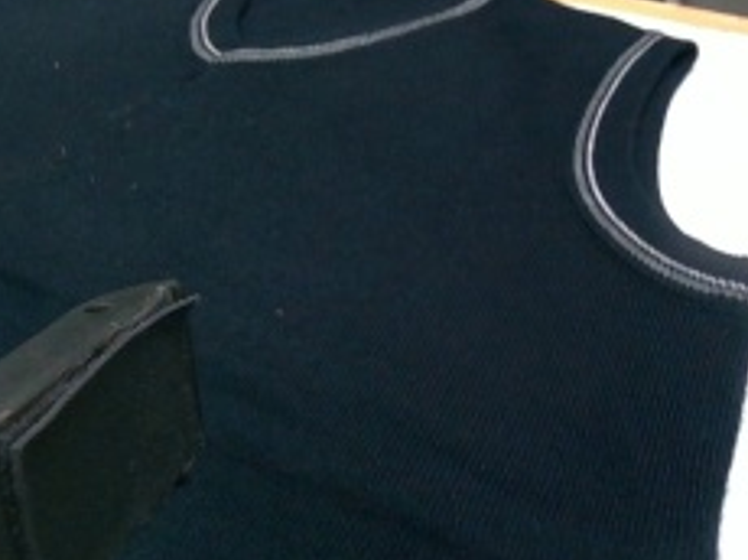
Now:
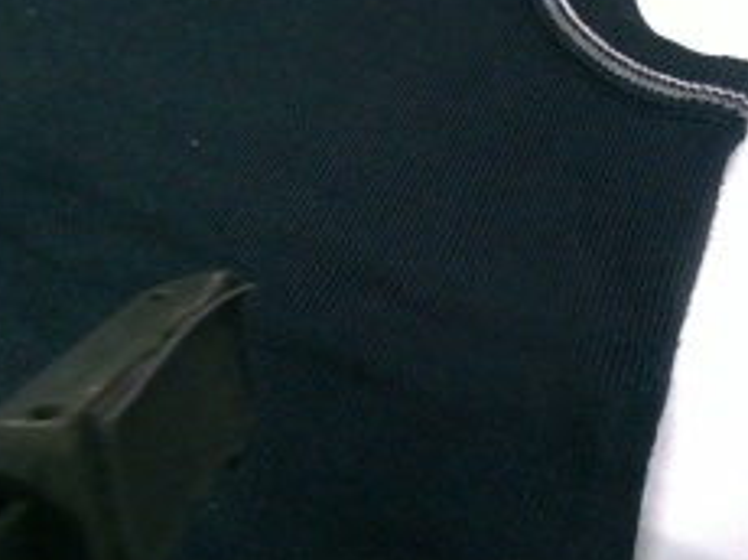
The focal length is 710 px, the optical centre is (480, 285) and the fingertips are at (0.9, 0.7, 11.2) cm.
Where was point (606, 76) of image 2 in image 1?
[642, 269]
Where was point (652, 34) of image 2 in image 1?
[679, 232]
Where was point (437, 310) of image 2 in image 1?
[503, 480]
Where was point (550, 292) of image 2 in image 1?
[605, 467]
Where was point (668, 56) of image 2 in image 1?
[695, 254]
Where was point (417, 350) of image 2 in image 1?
[486, 517]
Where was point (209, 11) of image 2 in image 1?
[289, 192]
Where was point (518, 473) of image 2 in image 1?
out of view
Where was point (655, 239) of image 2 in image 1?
[694, 421]
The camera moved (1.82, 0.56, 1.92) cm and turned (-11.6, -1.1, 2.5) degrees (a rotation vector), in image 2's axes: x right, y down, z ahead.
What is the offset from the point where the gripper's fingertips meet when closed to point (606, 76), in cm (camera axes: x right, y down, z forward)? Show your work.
Same point in image 1: (642, 269)
Lens distortion: small
With the camera's turn undone = (642, 269) rotated by (11.6, 1.1, -2.5) degrees = (657, 114)
Disparity in x = 657 - 606 = 51 px
Pixels from centre = 657 - 480 = 177 px
Depth = (focal length × move right - pixels from centre × move ahead) / disparity = (710 × 1.82 - 177 × 1.92) / 51 = (1292.2 - 339.84) / 51 = 952.36 / 51 = 18.7 cm
Right of the camera = (x - centre x) × depth / focal length = (606 - 480) × 18.7 / 710 = 3.3 cm
Down from the camera = (y - centre y) × depth / focal length = (76 - 285) × 18.7 / 710 = -5.5 cm
Offset = (right, down, depth) - fingertips = (3.3, -5.5, 18.7) - (0.9, 0.7, 11.2) = (2.4, -6.2, 7.5) cm
Would closing now pinch that exact spot? no
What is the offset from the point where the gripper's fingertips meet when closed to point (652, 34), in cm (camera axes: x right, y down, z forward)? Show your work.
Same point in image 1: (679, 232)
Lens distortion: small
With the camera's turn undone = (679, 232) rotated by (11.6, 1.1, -2.5) degrees = (696, 73)
Disparity in x = 696 - 652 = 44 px
Pixels from centre = 696 - 480 = 216 px
Depth = (focal length × move right - pixels from centre × move ahead) / disparity = (710 × 1.82 - 216 × 1.92) / 44 = (1292.2 - 414.72) / 44 = 877.48 / 44 = 19.9 cm
Right of the camera = (x - centre x) × depth / focal length = (652 - 480) × 19.9 / 710 = 4.8 cm
Down from the camera = (y - centre y) × depth / focal length = (34 - 285) × 19.9 / 710 = -7.0 cm
Offset = (right, down, depth) - fingertips = (4.8, -7.0, 19.9) - (0.9, 0.7, 11.2) = (3.9, -7.7, 8.7) cm
Would closing now pinch that exact spot? no
